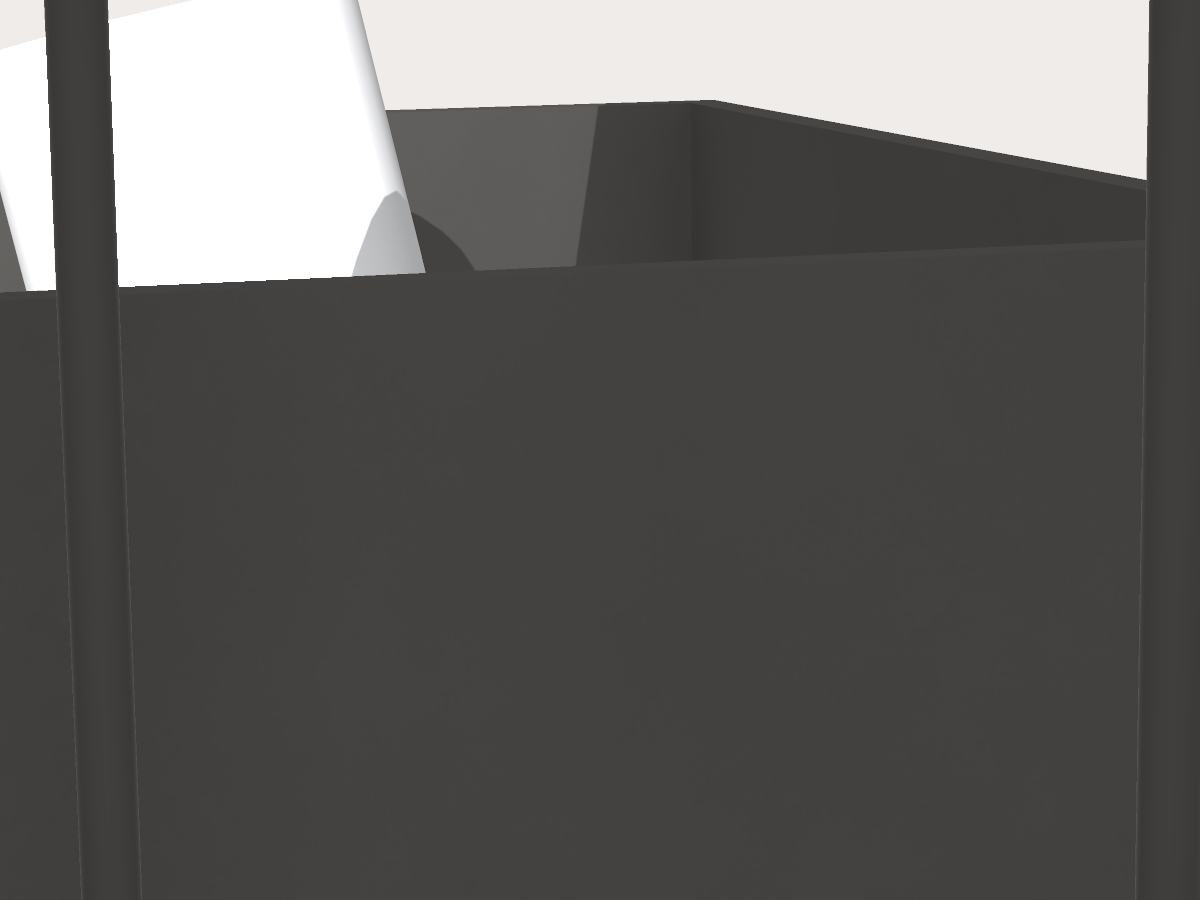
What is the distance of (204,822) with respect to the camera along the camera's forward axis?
19.29 inches

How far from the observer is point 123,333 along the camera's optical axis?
0.475m

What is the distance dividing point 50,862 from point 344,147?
258mm

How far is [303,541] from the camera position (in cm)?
48.7

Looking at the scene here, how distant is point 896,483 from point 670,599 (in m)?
0.041

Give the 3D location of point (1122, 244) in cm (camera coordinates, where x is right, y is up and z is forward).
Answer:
(8.4, 3.3, 52.3)

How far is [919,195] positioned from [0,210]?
0.822 ft

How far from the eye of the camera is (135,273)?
695 millimetres

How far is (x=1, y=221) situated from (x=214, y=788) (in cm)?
37.4

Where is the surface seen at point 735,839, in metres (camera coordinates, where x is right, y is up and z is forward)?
(0.022, -0.062, 0.515)

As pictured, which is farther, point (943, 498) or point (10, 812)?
point (943, 498)

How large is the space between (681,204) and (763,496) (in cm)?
38.5

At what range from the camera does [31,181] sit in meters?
0.704

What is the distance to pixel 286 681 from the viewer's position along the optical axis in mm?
490

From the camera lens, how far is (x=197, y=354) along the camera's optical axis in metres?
0.478

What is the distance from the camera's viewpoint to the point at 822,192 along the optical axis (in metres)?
0.785

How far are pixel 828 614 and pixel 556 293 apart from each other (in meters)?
0.069

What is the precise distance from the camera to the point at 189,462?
48.1 centimetres

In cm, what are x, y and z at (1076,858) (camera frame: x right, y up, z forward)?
(7.8, -6.7, 53.3)
